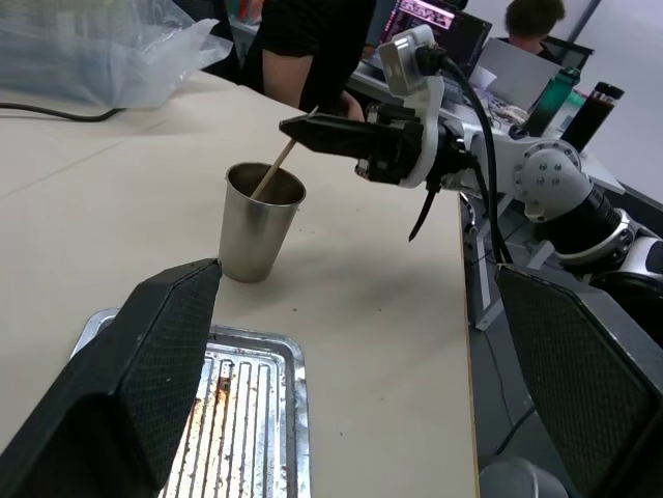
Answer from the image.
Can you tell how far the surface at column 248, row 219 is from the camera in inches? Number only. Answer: 12.0
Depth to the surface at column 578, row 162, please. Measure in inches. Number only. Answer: 13.7
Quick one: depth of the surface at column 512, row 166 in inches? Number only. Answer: 13.7
